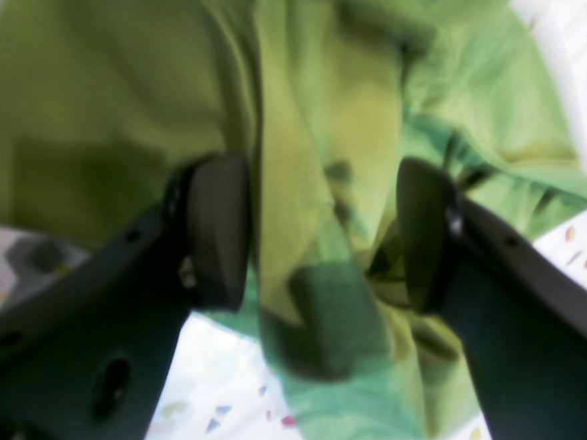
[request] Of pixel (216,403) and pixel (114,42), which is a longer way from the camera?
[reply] pixel (216,403)
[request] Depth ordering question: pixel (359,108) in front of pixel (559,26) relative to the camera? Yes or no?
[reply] yes
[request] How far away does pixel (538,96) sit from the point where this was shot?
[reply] 19.3 cm
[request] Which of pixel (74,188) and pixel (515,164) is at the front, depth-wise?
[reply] pixel (74,188)
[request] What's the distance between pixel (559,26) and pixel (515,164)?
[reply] 9.2 cm
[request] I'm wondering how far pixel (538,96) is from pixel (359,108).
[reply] 11.6 cm
